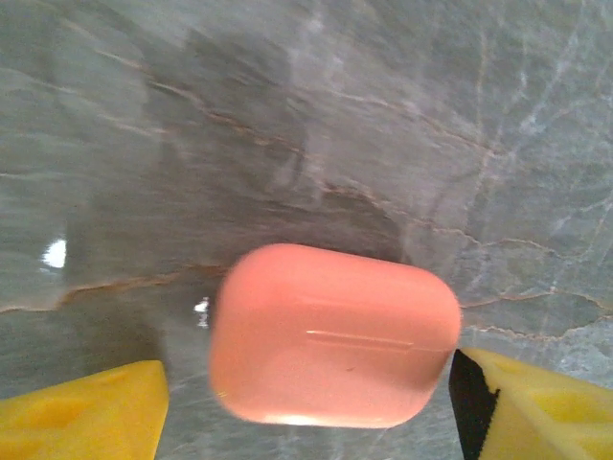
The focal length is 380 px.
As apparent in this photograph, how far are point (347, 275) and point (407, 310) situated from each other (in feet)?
0.054

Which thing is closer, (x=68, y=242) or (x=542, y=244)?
(x=68, y=242)

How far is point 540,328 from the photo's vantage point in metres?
0.123

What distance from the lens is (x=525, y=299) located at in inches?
4.61

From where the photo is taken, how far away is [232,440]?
0.366 feet

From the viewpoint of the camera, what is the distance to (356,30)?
8.2 cm

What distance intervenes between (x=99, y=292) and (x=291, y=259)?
0.048 meters

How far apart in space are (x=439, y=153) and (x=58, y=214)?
90 mm

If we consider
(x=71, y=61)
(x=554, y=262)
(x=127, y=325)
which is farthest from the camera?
(x=554, y=262)

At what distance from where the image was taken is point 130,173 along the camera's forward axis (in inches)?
3.22

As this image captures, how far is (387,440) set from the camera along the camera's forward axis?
125 millimetres

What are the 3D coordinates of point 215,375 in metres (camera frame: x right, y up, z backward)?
(-0.019, -0.032, -0.082)

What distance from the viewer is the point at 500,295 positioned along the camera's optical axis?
11.5 cm

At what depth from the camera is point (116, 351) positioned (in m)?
0.095

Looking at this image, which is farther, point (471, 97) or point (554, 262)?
point (554, 262)

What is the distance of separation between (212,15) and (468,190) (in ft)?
0.245

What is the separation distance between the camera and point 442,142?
9.4 cm

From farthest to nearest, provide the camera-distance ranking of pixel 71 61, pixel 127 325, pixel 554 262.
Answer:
pixel 554 262 > pixel 127 325 > pixel 71 61

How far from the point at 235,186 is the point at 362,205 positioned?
1.26 inches

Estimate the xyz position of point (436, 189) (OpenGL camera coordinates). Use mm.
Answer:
(35, 11, -98)

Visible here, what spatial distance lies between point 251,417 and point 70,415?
0.037 metres

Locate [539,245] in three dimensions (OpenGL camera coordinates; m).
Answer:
(0.071, -0.004, -0.111)
